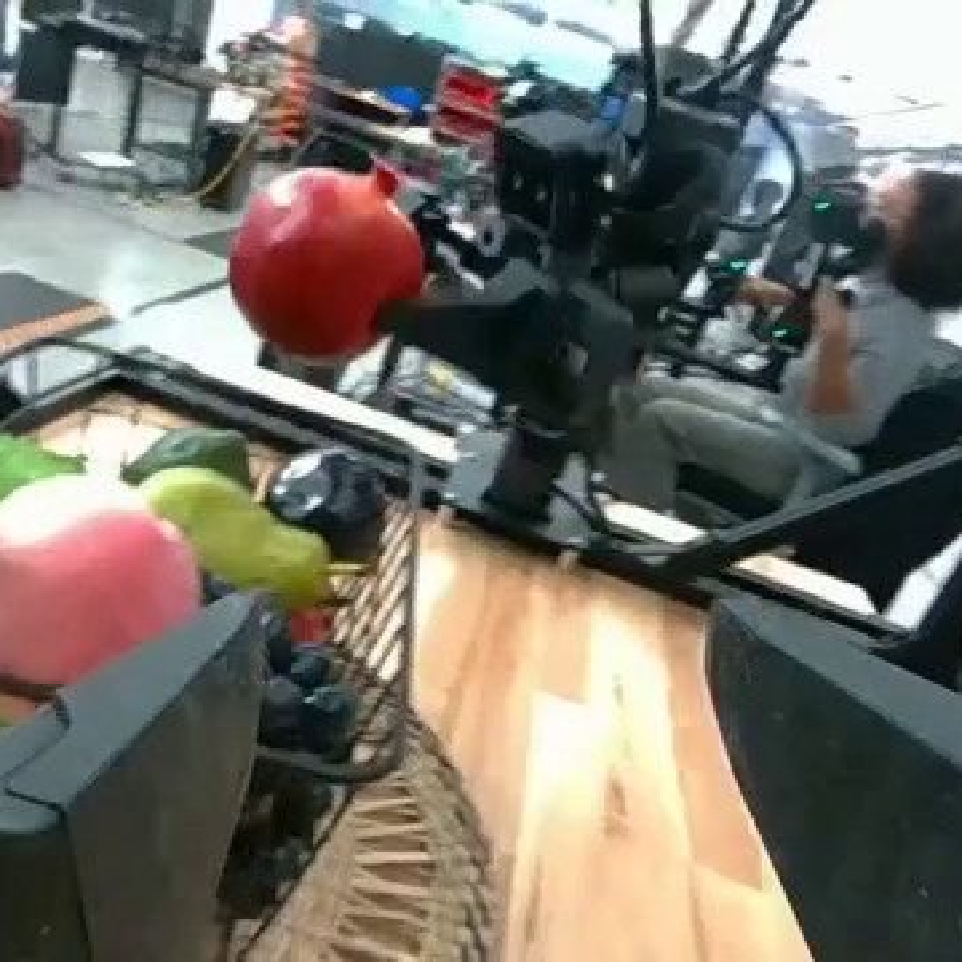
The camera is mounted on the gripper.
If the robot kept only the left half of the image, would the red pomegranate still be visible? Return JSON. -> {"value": "yes"}
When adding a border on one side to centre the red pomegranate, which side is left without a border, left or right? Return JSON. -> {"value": "right"}
